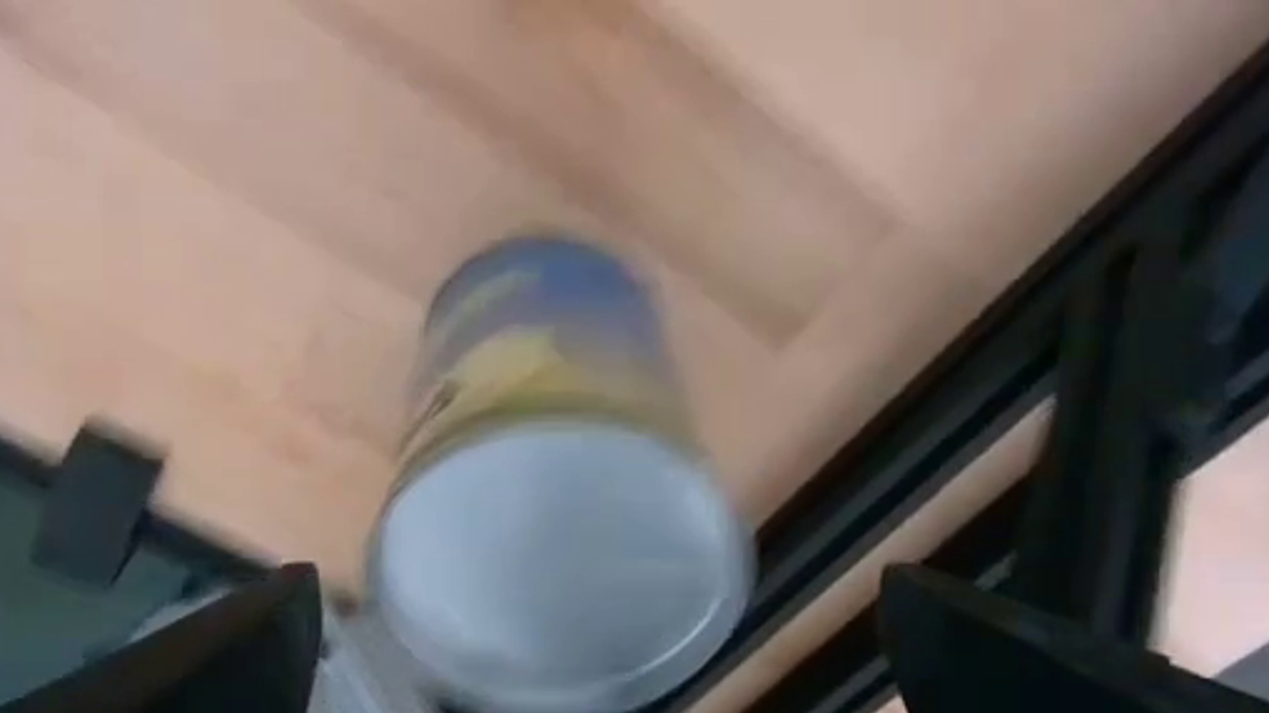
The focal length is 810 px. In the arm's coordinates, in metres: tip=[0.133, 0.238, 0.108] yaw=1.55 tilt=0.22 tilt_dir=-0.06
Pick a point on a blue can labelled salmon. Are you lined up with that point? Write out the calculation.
Blue can labelled salmon: at (544, 347)
Spot straight below the gripper: (606, 501)
Offset right in the picture ≈ -0.010 m
Offset up in the picture ≈ 0.013 m
Picture right, in the arm's axes = (cos(yaw), sin(yaw)) = (cos(1.55), sin(1.55)) = (0.021, 1.000)
Picture up, in the arm's axes = (-sin(yaw), cos(yaw)) = (-1.000, 0.021)
Move = offset right * picture right + offset up * picture up = -0.010 * (0.021, 1.000) + 0.013 * (-1.000, 0.021) = (-0.013, -0.010) m
Target = tip + move = (0.133, 0.238) + (-0.013, -0.010) = (0.120, 0.228) m
Length of the move = sqrt((-0.013)^2 + (-0.010)^2) = 0.016 m
Lined up (within 0.02 m)? 0.016 < 0.02, so yes
